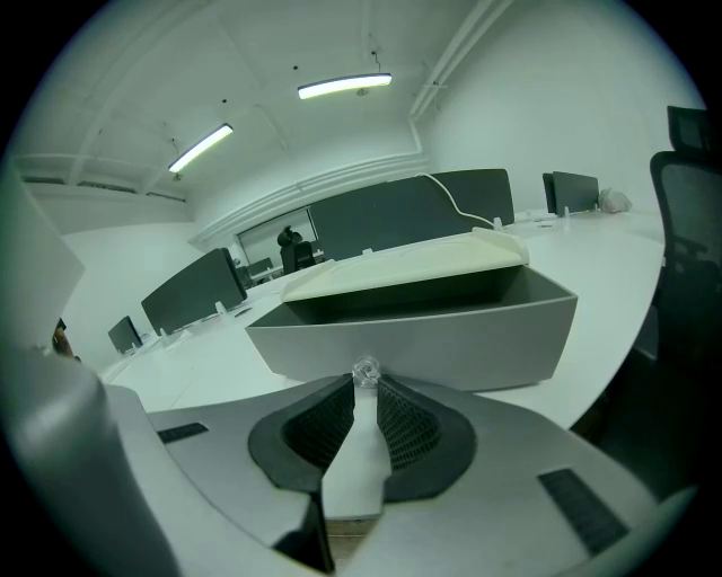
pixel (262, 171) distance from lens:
105 in
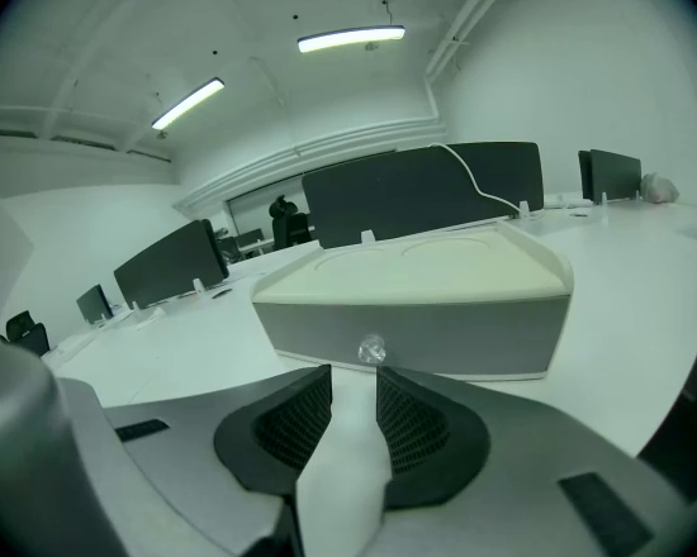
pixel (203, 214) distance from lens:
132 in
